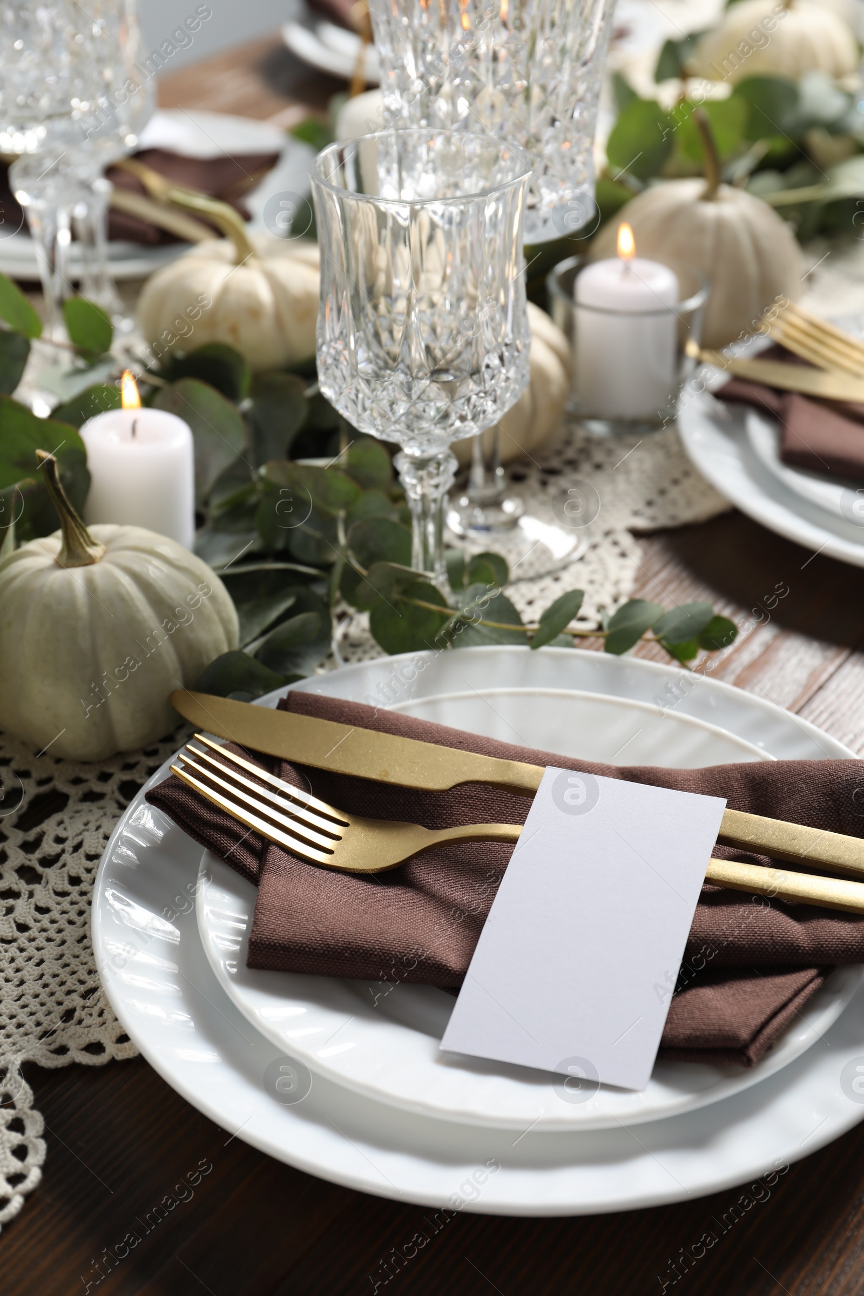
how long the white pillar candle at (626, 335) in real life
In cm, please. 8.1 centimeters.
What's the white pillar candle at (626, 335)'s width? In cm, please. 4.3 centimeters.
For a two-finger grasp, how wide is the crystal wine glass at (424, 301)? In cm, please. 6.7 centimeters.
